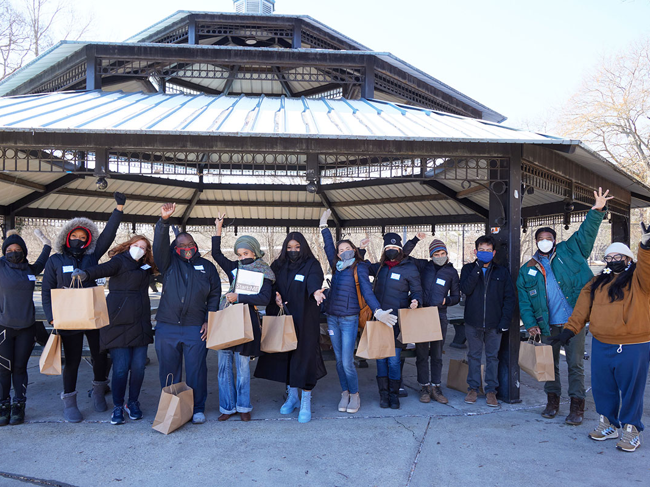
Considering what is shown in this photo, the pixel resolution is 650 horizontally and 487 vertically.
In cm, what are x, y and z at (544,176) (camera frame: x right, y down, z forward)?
(305, -93, 685)

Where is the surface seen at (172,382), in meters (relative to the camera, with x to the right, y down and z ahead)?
(-1.57, 1.43, 4.95)

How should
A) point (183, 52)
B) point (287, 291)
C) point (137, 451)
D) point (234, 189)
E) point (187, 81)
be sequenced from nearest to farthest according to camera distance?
point (137, 451) → point (287, 291) → point (183, 52) → point (187, 81) → point (234, 189)

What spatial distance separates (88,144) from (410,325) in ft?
14.1

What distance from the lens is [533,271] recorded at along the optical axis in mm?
5386

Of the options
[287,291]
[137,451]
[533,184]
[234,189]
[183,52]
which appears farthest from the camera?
[234,189]

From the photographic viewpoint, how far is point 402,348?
19.5 feet

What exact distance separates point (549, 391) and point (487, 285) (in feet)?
4.27

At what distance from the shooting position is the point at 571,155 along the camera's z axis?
6.84 meters

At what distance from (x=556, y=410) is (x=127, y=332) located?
4663mm

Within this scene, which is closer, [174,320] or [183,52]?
[174,320]

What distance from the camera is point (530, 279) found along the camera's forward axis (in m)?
5.39

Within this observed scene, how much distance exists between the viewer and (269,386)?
6492mm

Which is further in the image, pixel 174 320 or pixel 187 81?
pixel 187 81

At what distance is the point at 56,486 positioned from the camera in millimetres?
3628

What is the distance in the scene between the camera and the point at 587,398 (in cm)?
615

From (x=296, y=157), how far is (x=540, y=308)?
12.6ft

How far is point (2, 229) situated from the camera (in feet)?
36.2

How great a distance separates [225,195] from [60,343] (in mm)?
8432

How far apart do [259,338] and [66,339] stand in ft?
6.36

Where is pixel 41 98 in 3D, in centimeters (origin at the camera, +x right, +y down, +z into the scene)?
(-438, -225, 736)

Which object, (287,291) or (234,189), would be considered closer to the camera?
(287,291)

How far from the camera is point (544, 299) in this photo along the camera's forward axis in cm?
535
